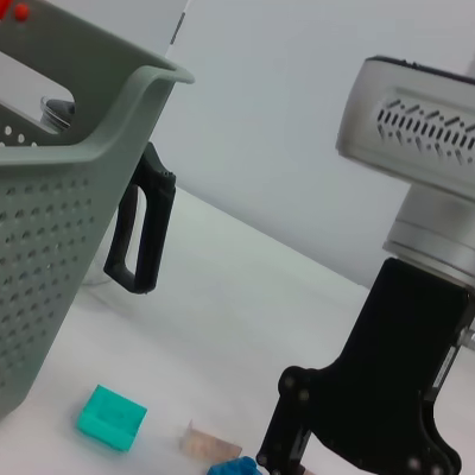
(1) how wide the teal block at (112, 417) is, in inches?
Solution: 1.2
(2) Could you estimate how far the teal block at (112, 417) is from the camera, in inches?
Solution: 15.4
